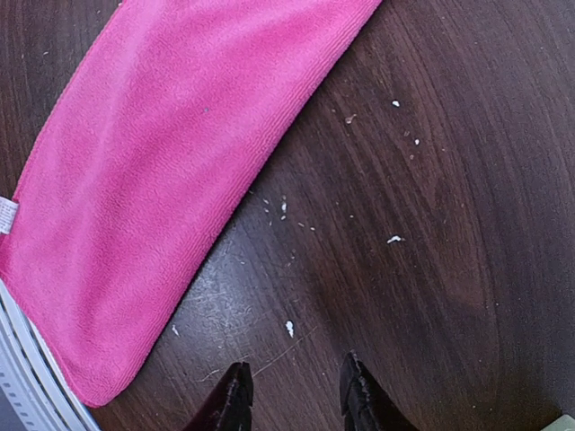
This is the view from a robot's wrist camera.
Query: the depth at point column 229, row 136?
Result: 143 mm
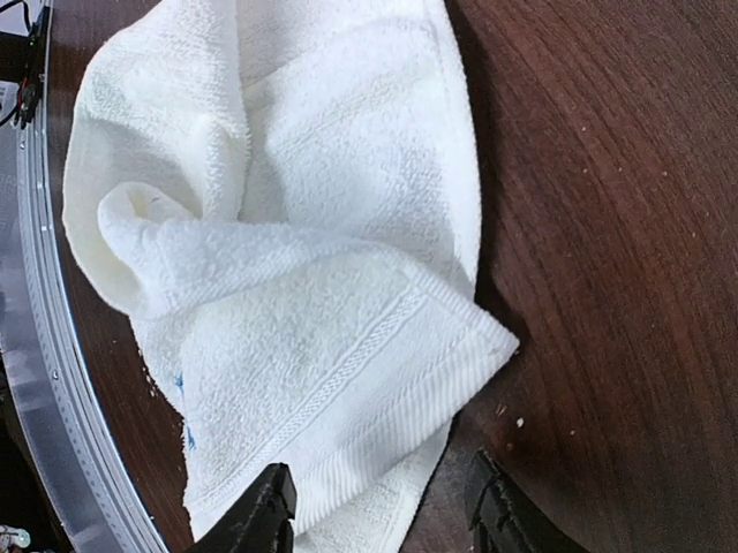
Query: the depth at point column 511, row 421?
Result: 98 mm
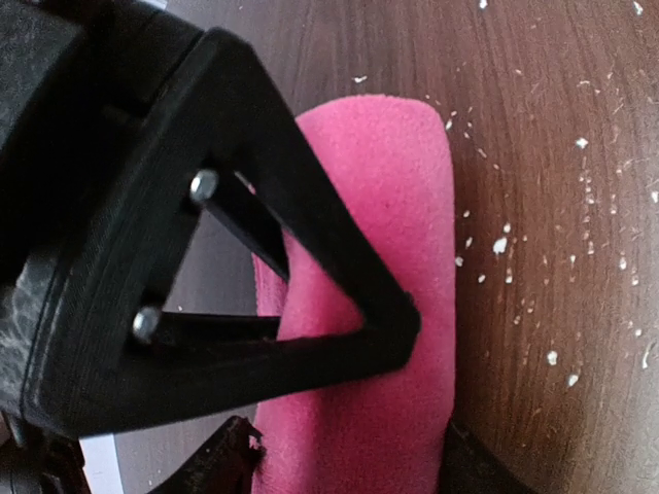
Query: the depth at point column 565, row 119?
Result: 91 mm
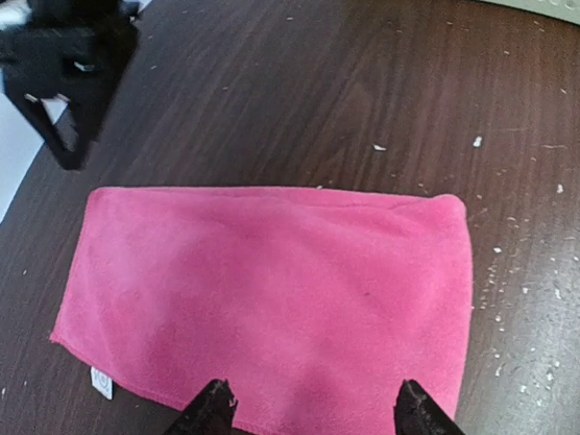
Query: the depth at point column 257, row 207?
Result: 232 mm
